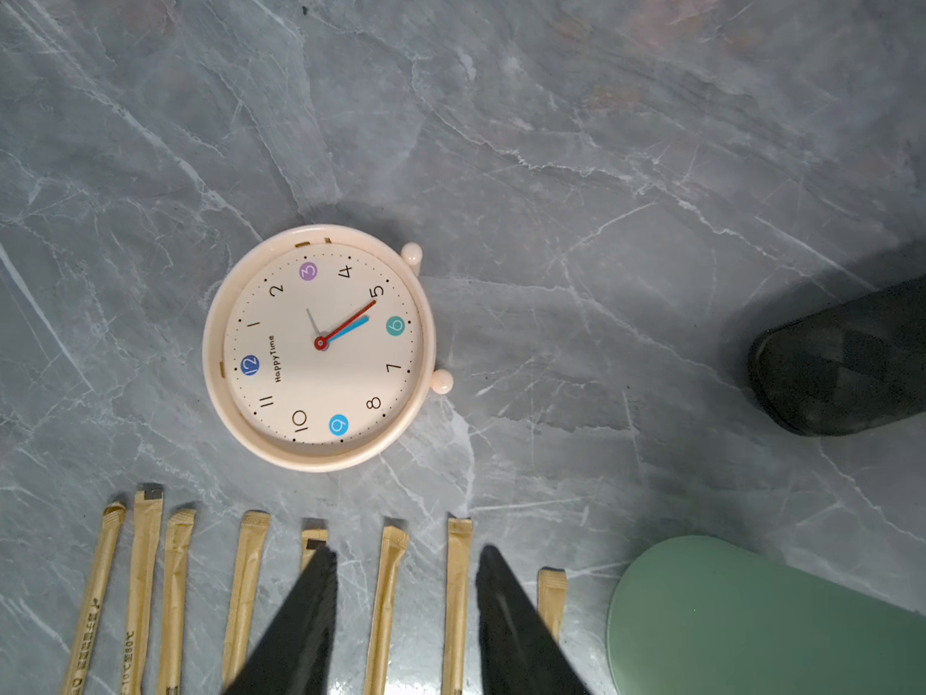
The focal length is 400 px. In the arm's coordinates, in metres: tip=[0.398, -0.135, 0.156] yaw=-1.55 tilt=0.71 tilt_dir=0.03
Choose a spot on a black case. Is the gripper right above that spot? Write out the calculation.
Black case: pixel (820, 383)
Spot straight below the gripper: (414, 493)
Error right in the image ≈ 0.209 m
Error up in the image ≈ 0.054 m
Image right, in the arm's axes = (cos(yaw), sin(yaw)) = (cos(-1.55), sin(-1.55)) = (0.021, -1.000)
Image up, in the arm's axes = (-sin(yaw), cos(yaw)) = (1.000, 0.021)
Move = error right × image right + error up × image up = 0.209 × (0.021, -1.000) + 0.054 × (1.000, 0.021) = (0.058, -0.208) m
Goal = tip + move = (0.398, -0.135) + (0.058, -0.208) = (0.456, -0.343) m
Length of the move = √(0.058² + (-0.208)²) = 0.216 m
Lined up (within 0.02 m)? 0.216 ≥ 0.02, so no
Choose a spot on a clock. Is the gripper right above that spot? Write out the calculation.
Clock: pixel (321, 373)
Spot straight below the gripper: (414, 493)
Error right in the image ≈ -0.049 m
Error up in the image ≈ 0.061 m
Image right, in the arm's axes = (cos(yaw), sin(yaw)) = (cos(-1.55), sin(-1.55)) = (0.021, -1.000)
Image up, in the arm's axes = (-sin(yaw), cos(yaw)) = (1.000, 0.021)
Move = error right × image right + error up × image up = -0.049 × (0.021, -1.000) + 0.061 × (1.000, 0.021) = (0.060, 0.050) m
Goal = tip + move = (0.398, -0.135) + (0.060, 0.050) = (0.458, -0.085) m
Length of the move = √(0.060² + 0.050²) = 0.078 m
Lined up (within 0.02 m)? 0.078 ≥ 0.02, so no
